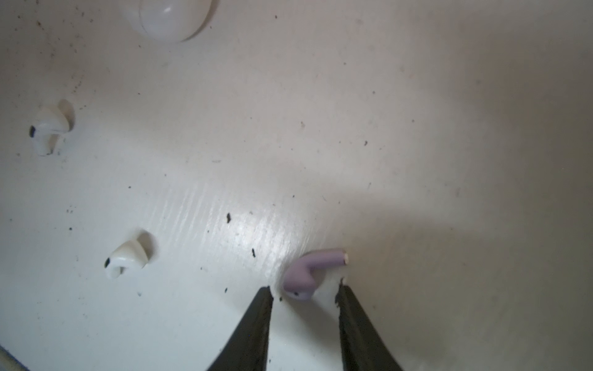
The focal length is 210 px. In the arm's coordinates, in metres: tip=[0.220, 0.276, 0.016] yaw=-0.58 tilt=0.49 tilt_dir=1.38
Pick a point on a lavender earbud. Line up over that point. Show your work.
Lavender earbud: pixel (305, 273)
Spot straight below the gripper: (303, 293)
Error right in the picture ≈ 0.001 m
Error up in the picture ≈ 0.009 m
Picture right, in the arm's axes = (cos(yaw), sin(yaw)) = (cos(-0.58), sin(-0.58)) = (0.836, -0.548)
Picture up, in the arm's axes = (-sin(yaw), cos(yaw)) = (0.548, 0.836)
Move = error right × picture right + error up × picture up = 0.001 × (0.836, -0.548) + 0.009 × (0.548, 0.836) = (0.006, 0.007) m
New position = tip + move = (0.220, 0.276) + (0.006, 0.007) = (0.226, 0.283) m
Length of the move = √(0.006² + 0.007²) = 0.009 m
Lined up before moving (within 0.02 m)? 0.009 < 0.02, so yes
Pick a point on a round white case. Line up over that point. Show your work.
Round white case: pixel (167, 15)
Spot straight below the gripper: (303, 293)
Error right in the picture ≈ -0.058 m
Error up in the picture ≈ 0.118 m
Picture right, in the arm's axes = (cos(yaw), sin(yaw)) = (cos(-0.58), sin(-0.58)) = (0.836, -0.548)
Picture up, in the arm's axes = (-sin(yaw), cos(yaw)) = (0.548, 0.836)
Move = error right × picture right + error up × picture up = -0.058 × (0.836, -0.548) + 0.118 × (0.548, 0.836) = (0.016, 0.130) m
New position = tip + move = (0.220, 0.276) + (0.016, 0.130) = (0.236, 0.406) m
Length of the move = √(0.016² + 0.130²) = 0.131 m
Lined up before moving (within 0.02 m)? 0.131 ≥ 0.02, so no
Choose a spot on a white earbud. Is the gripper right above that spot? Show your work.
White earbud: pixel (128, 257)
Spot straight below the gripper: (303, 293)
Error right in the picture ≈ -0.092 m
Error up in the picture ≈ 0.013 m
Picture right, in the arm's axes = (cos(yaw), sin(yaw)) = (cos(-0.58), sin(-0.58)) = (0.836, -0.548)
Picture up, in the arm's axes = (-sin(yaw), cos(yaw)) = (0.548, 0.836)
Move = error right × picture right + error up × picture up = -0.092 × (0.836, -0.548) + 0.013 × (0.548, 0.836) = (-0.070, 0.061) m
New position = tip + move = (0.220, 0.276) + (-0.070, 0.061) = (0.150, 0.337) m
Length of the move = √((-0.070)² + 0.061²) = 0.093 m
Lined up (within 0.02 m)? 0.093 ≥ 0.02, so no
